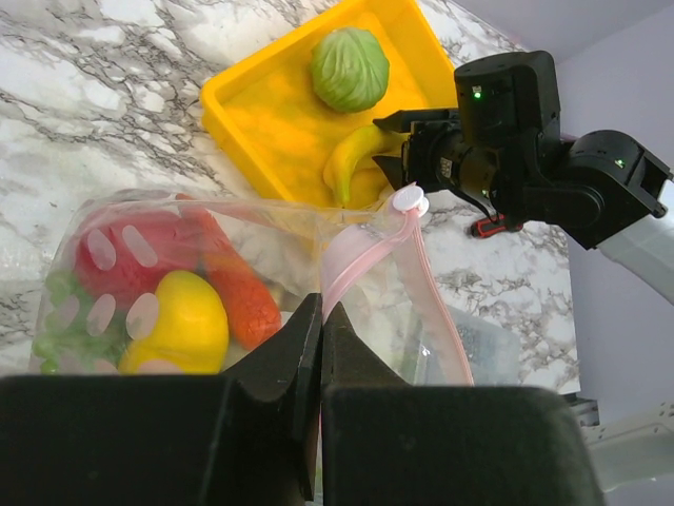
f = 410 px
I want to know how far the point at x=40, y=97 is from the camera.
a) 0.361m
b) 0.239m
a
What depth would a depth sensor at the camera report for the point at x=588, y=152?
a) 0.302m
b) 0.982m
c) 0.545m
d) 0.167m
a
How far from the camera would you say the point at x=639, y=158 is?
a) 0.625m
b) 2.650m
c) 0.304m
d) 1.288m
c
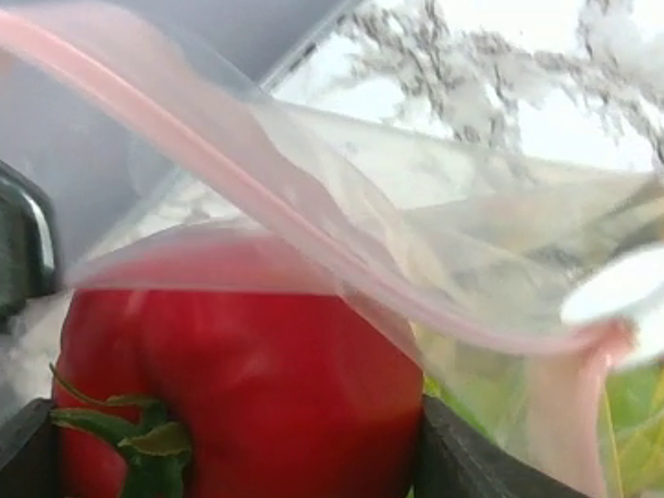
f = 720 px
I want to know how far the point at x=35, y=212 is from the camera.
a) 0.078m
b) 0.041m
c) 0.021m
a
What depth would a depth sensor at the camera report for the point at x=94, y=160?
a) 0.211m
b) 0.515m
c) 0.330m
b
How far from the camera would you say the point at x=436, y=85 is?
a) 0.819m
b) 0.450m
b
